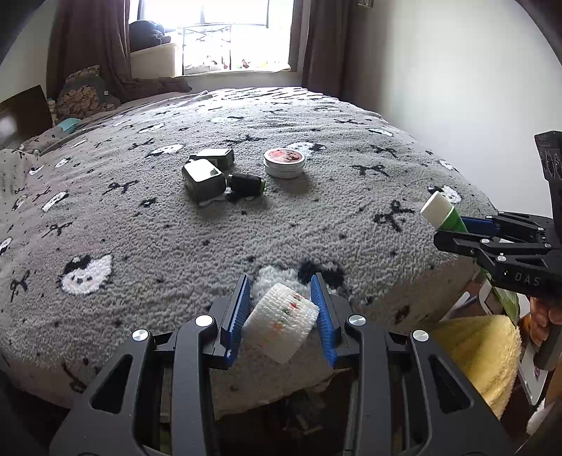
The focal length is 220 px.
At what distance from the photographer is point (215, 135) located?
474mm

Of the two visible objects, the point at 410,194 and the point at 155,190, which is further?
the point at 410,194

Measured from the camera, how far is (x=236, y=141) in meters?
0.447

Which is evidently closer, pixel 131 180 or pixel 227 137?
pixel 131 180

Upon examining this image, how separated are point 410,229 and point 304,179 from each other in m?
0.180

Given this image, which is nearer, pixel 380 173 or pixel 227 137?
pixel 380 173

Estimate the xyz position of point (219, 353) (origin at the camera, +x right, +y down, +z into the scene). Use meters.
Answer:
(-0.022, 0.045, 0.064)

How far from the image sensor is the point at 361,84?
58.12 inches

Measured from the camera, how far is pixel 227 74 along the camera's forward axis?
133.8 cm

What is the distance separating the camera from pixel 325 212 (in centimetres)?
27.9

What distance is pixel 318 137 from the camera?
0.488 metres

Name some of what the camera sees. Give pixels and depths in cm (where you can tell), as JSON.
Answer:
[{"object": "black roll", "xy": [245, 184], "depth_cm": 29.2}, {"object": "round tin", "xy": [283, 161], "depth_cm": 32.7}, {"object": "bed", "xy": [175, 228], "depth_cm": 24.2}, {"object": "window", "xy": [224, 35]}, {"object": "white bandage roll", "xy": [281, 321], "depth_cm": 8.2}]

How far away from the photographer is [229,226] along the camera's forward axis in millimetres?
252

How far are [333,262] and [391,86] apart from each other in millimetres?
1683

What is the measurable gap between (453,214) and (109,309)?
1.079 ft

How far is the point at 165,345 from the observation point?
0.065 meters

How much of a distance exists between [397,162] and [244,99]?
70.2cm

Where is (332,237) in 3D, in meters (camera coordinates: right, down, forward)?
(0.057, 0.014, 0.241)
